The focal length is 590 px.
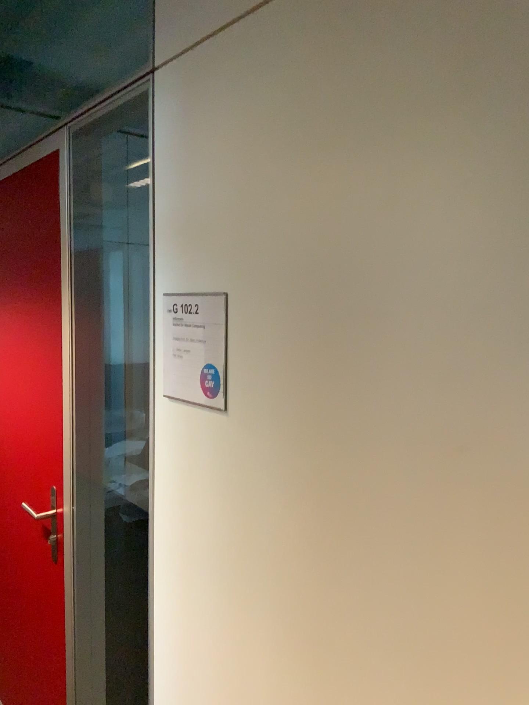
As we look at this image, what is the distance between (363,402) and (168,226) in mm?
590

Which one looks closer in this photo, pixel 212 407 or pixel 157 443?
pixel 212 407

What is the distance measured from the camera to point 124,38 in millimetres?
3088

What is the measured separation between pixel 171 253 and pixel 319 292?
43 cm

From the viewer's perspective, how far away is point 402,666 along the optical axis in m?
0.76

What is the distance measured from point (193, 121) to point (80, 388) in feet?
2.80

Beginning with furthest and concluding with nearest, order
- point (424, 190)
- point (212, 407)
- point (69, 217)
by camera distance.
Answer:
1. point (69, 217)
2. point (212, 407)
3. point (424, 190)

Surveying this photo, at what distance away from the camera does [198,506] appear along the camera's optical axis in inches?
44.4

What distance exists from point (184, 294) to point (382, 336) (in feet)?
1.60

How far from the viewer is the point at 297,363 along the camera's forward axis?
2.94 ft

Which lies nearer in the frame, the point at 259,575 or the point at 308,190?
the point at 308,190

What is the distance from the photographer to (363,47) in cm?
77

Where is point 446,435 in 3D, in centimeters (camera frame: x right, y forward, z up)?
(22, 69, -11)

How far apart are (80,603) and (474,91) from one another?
1.63 meters

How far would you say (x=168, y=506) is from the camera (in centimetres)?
121

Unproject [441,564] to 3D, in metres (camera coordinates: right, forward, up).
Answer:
(0.21, 0.70, -0.26)

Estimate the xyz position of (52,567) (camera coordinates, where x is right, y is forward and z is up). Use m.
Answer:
(-0.65, 1.82, -0.69)

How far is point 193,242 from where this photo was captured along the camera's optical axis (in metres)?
1.11

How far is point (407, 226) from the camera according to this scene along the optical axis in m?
0.73

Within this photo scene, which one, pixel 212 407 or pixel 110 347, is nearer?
pixel 212 407

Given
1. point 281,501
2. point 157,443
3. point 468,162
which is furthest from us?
point 157,443

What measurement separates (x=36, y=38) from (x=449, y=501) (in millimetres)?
3225

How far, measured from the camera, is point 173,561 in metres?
1.21
